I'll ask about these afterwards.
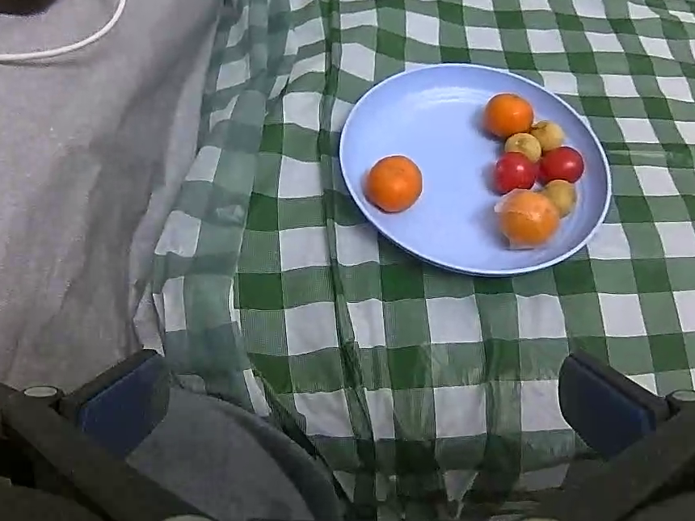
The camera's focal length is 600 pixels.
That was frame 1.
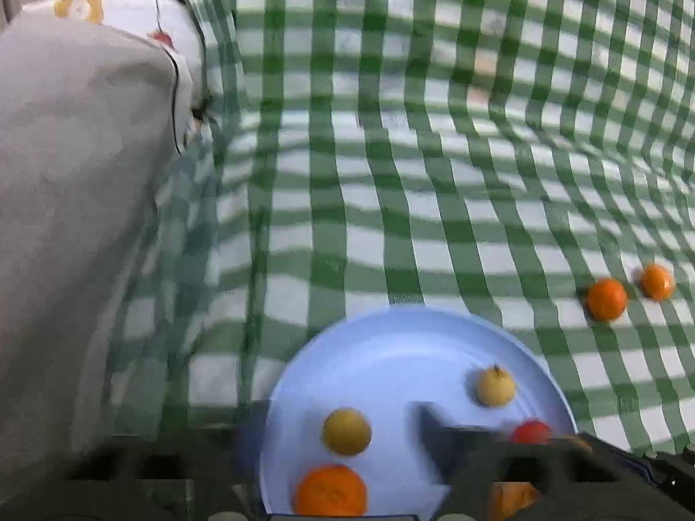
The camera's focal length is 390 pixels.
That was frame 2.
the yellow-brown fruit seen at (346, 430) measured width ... 1.0 in.
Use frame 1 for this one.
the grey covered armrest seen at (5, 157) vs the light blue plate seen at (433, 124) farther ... The light blue plate.
